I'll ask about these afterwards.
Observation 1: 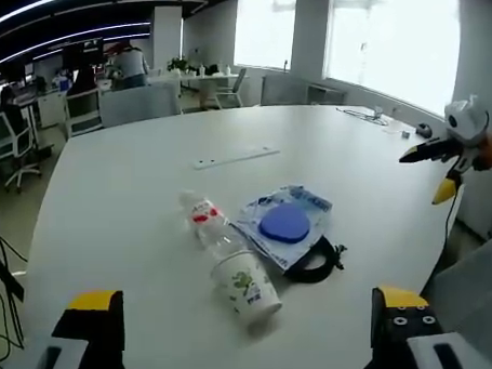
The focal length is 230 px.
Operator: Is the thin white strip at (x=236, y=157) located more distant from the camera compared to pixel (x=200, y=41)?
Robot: No.
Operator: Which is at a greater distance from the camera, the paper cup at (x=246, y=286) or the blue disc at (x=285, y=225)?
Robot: The blue disc.
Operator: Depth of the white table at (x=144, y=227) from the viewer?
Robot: 0.398 m.
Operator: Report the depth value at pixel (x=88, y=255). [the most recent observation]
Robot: 0.318 m.
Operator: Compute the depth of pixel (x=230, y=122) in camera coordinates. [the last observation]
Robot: 0.998 m.
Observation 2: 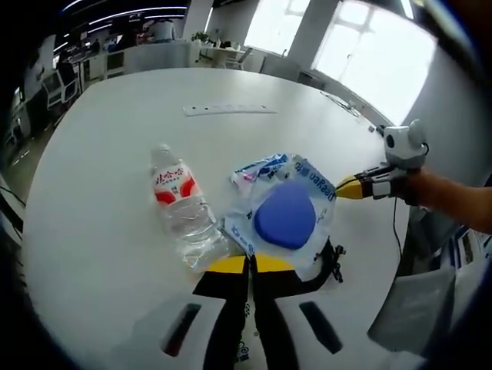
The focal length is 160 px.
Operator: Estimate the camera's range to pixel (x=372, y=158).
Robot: 0.553 m.
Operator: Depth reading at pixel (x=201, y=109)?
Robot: 0.375 m.
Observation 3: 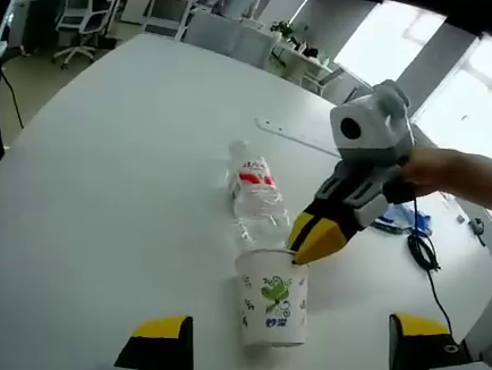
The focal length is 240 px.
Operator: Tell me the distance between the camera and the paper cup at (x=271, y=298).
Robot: 0.176 m.
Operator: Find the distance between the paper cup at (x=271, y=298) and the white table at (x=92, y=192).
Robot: 0.225 m.
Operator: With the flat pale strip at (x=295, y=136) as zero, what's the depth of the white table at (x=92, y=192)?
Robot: -0.342 m.
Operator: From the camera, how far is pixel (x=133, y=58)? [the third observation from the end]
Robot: 2.091 m.
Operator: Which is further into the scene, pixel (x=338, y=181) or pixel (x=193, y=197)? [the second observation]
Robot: Pixel (x=338, y=181).
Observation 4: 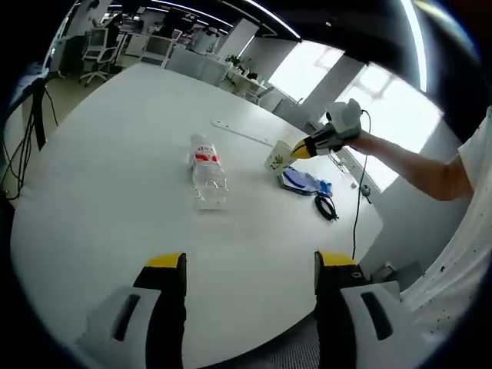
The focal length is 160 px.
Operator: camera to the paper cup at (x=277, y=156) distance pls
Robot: 0.412 m.
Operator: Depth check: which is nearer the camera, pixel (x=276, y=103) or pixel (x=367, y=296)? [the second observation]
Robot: Pixel (x=367, y=296).
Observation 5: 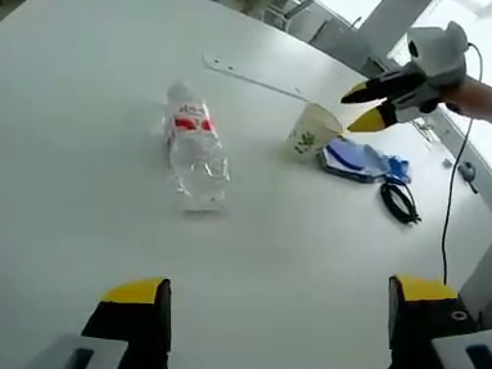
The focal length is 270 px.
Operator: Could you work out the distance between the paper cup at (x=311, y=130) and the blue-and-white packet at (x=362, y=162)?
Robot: 0.202 m.
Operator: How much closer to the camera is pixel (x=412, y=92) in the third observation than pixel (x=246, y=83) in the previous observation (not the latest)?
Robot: 0.804 m.
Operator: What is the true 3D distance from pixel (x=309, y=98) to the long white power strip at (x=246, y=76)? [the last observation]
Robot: 0.189 m.
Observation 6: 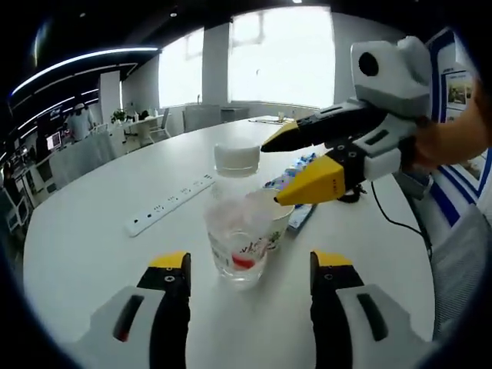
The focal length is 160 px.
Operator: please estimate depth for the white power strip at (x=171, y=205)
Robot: 0.322 m.
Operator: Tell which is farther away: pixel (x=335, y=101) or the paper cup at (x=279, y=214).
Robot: Pixel (x=335, y=101).
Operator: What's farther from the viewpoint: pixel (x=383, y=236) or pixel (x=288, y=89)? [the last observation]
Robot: Pixel (x=288, y=89).
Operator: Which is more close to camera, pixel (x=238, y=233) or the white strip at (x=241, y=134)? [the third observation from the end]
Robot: Pixel (x=238, y=233).
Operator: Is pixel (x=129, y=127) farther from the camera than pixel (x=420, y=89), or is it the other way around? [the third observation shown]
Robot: Pixel (x=420, y=89).
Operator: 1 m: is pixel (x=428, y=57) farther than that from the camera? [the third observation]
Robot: Yes.
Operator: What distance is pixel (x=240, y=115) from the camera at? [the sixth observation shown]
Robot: 2.298 m.
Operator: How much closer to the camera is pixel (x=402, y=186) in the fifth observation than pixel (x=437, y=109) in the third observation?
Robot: 1.514 m.
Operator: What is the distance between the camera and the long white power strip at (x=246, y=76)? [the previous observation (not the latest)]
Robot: 0.551 m.
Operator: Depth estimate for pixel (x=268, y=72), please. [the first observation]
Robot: 3.591 m.
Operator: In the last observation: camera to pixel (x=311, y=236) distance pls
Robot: 0.258 m.
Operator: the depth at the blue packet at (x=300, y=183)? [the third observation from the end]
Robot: 0.540 m.
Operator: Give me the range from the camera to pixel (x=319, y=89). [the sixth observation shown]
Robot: 1.858 m.
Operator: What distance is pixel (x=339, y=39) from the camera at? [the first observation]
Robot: 2.360 m.
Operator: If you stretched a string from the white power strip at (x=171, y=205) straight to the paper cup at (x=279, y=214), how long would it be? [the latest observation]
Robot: 0.242 m.
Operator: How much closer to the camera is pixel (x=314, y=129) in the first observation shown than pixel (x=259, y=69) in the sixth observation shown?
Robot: 1.113 m.
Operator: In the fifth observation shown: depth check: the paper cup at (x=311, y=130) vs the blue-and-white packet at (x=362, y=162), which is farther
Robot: The blue-and-white packet.
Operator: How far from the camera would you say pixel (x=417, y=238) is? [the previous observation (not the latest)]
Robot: 0.481 m.
